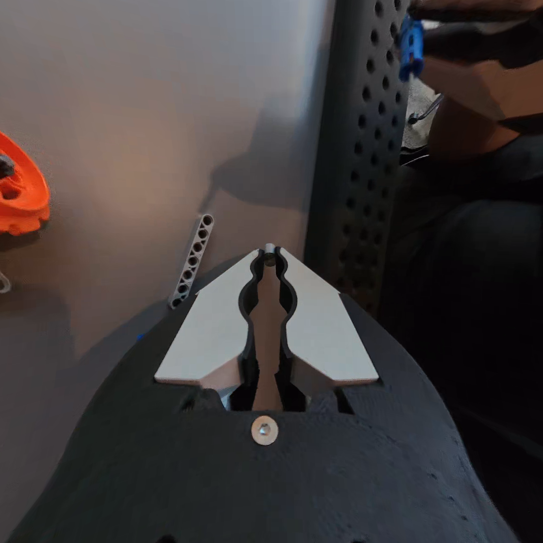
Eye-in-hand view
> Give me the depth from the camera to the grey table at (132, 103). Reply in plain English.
From where the picture was taken, the grey table at (132, 103) is about 105 millimetres away.
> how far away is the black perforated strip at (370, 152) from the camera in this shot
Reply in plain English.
From the viewpoint of this photo, the black perforated strip at (370, 152) is 187 millimetres away.
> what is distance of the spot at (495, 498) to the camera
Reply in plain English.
The range from the camera to the spot at (495, 498) is 182 millimetres.
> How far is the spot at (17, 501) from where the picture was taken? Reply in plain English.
The distance between the lens and the spot at (17, 501) is 97 millimetres.
